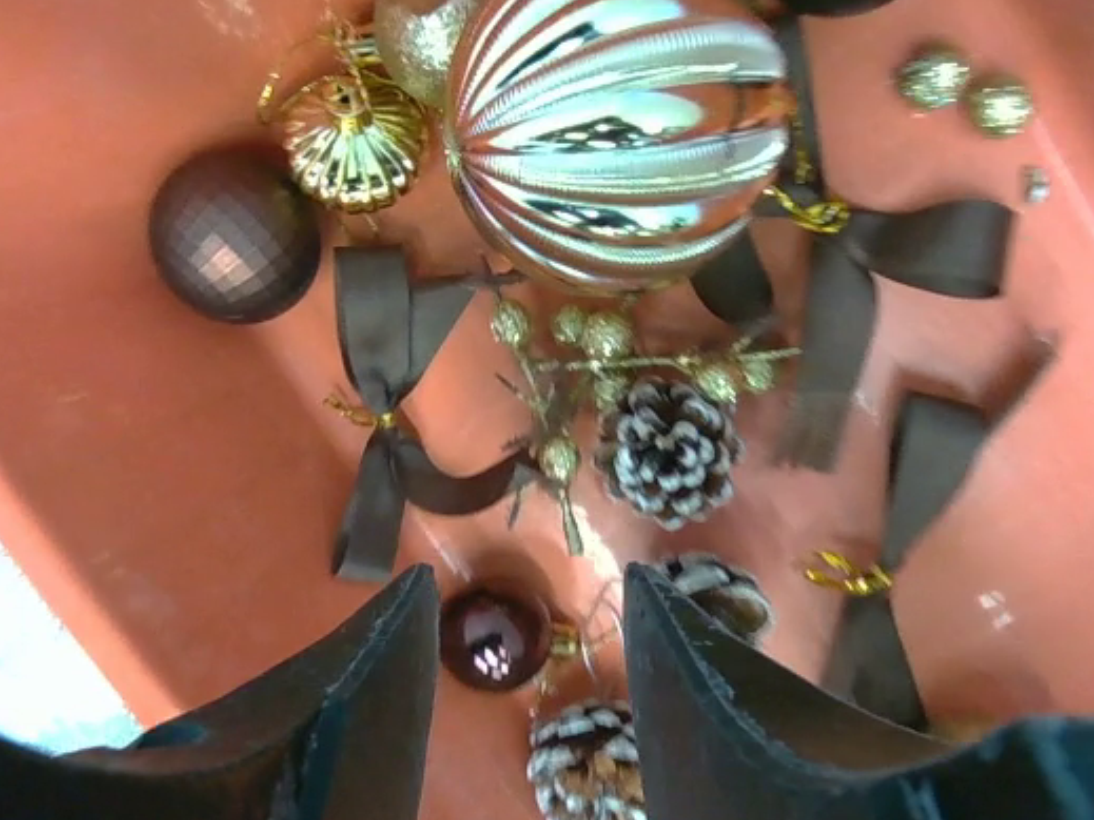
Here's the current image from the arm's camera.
The faceted brown ball at [232, 230] is approximately 2 inches in width.
Between the small shiny brown ball at [494, 633] and the large gold striped ball at [616, 114], the more distant from the lens is the small shiny brown ball.
The estimated distance from the small shiny brown ball at [494, 633] to the frosted pinecone at [587, 772] is 2 inches.
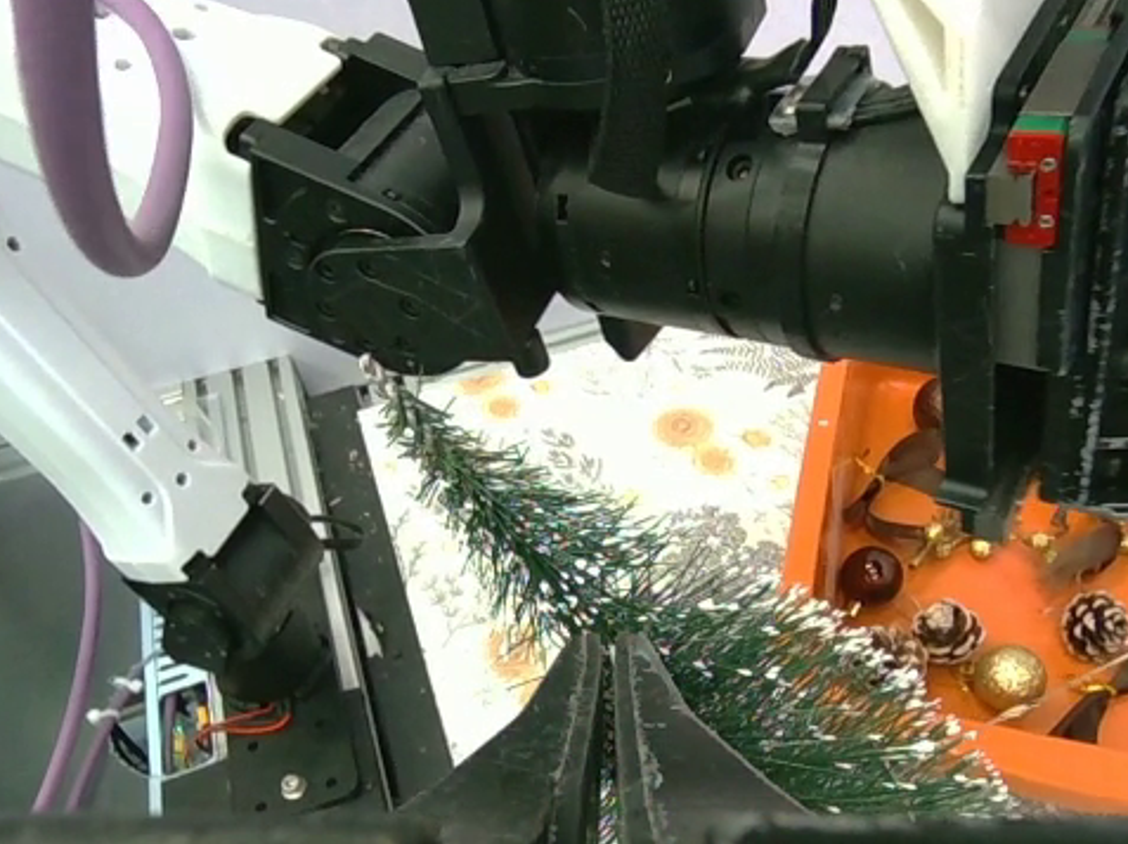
The estimated distance from the gold ball at [1006, 677] to the dark red ball at [871, 578] is 4 inches.
